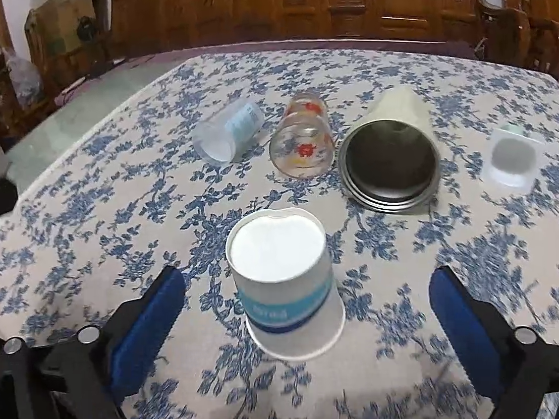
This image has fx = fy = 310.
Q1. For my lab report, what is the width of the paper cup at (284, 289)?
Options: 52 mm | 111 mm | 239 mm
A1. 52 mm

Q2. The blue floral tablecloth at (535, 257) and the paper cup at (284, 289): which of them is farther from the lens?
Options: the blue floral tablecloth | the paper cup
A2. the blue floral tablecloth

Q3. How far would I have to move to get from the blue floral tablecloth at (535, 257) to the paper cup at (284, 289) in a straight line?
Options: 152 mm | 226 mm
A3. 226 mm

